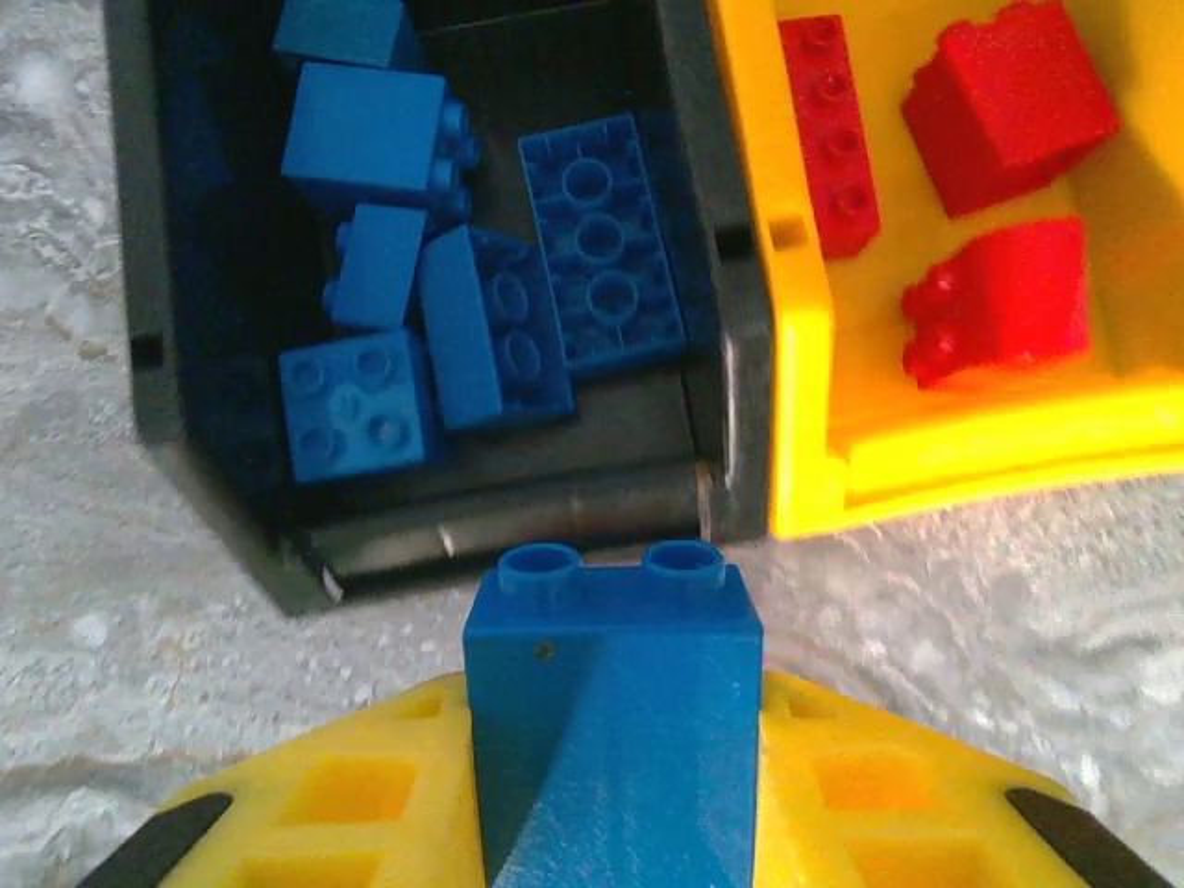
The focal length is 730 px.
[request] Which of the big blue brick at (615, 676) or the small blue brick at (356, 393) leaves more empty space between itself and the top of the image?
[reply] The big blue brick
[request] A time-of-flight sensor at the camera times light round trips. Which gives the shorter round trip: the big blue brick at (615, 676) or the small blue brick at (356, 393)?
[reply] The big blue brick
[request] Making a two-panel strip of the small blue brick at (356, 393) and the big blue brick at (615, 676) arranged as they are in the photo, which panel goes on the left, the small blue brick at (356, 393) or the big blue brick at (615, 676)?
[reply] The small blue brick
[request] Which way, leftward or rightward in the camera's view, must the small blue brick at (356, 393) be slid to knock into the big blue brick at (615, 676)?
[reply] Rightward
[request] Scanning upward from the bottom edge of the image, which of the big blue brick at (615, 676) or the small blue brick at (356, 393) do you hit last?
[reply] The small blue brick
